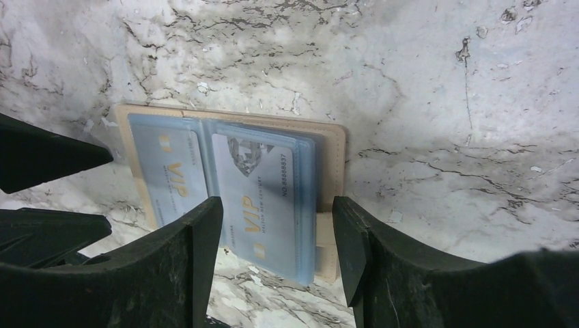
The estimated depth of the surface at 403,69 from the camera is 12.7 cm.
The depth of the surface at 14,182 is 21.2 cm.
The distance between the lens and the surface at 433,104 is 12.8 cm.
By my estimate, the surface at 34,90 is 24.0 cm from the camera.
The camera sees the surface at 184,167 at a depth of 19.5 cm.
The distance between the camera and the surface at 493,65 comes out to 11.4 cm.
